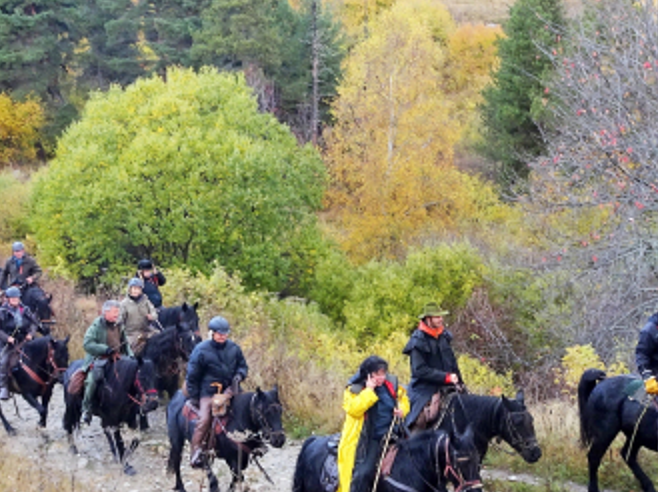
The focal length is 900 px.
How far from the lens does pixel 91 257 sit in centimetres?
2294

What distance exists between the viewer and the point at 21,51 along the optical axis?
38.7 meters

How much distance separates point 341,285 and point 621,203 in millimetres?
9990

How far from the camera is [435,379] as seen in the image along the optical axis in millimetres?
9555

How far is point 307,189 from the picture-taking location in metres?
25.2

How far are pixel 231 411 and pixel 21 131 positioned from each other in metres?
32.8

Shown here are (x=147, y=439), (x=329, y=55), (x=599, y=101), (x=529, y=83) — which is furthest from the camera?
(x=329, y=55)

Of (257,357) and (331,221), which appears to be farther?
(331,221)

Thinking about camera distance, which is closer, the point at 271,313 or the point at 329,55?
the point at 271,313

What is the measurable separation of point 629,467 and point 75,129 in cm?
1897

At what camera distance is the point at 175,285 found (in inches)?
747

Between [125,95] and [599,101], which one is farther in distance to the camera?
[125,95]

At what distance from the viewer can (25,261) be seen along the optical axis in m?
15.6

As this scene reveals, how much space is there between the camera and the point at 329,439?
372 inches

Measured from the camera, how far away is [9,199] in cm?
2775

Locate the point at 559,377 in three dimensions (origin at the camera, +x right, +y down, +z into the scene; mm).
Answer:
(4253, 2403, 18472)

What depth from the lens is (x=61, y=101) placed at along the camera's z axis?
135 ft

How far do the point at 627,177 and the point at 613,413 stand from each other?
5547 millimetres

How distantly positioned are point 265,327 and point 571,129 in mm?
7252

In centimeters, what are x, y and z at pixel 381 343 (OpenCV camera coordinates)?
(108, 211, 2097)

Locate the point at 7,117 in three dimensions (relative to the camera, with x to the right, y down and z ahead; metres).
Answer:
(-14.67, -5.82, 39.30)

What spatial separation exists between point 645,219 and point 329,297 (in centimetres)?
1027

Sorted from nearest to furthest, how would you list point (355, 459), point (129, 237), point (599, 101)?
point (355, 459) → point (599, 101) → point (129, 237)
